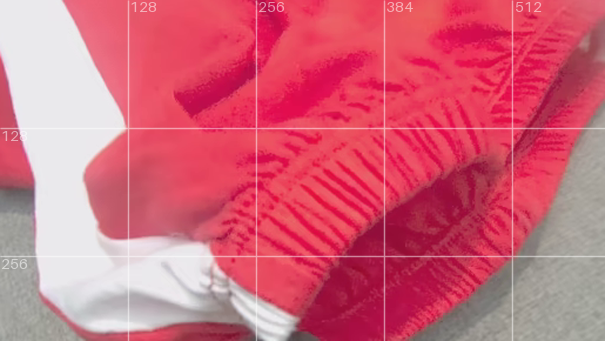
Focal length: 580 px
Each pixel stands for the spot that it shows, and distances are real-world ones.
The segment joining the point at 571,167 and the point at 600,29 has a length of 52 millimetres.
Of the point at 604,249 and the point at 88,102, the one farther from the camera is the point at 604,249.
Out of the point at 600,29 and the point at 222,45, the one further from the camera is the point at 600,29.
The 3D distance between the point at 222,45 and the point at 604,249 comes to 130 millimetres.
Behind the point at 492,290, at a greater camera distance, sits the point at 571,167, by 31 millimetres.
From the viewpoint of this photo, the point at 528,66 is 189 millimetres away.
